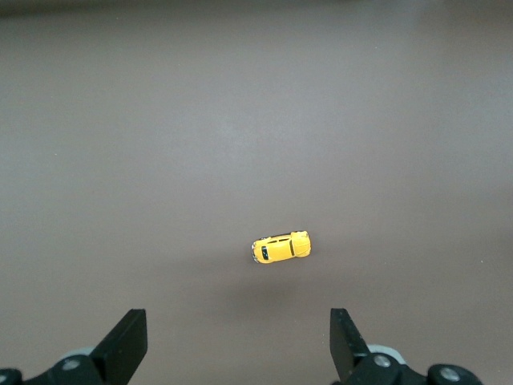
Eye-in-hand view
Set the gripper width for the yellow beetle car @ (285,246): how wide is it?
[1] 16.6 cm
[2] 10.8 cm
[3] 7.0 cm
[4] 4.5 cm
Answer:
[4]
